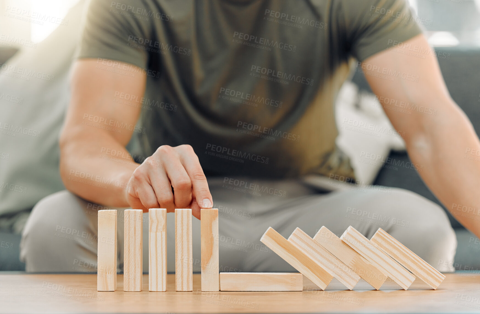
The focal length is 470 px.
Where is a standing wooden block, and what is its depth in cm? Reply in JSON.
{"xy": [133, 249], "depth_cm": 41.6}
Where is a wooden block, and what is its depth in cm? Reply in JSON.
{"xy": [209, 249], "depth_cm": 41.6}
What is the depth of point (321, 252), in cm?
42.2
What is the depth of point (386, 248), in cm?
42.2
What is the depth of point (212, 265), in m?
0.416
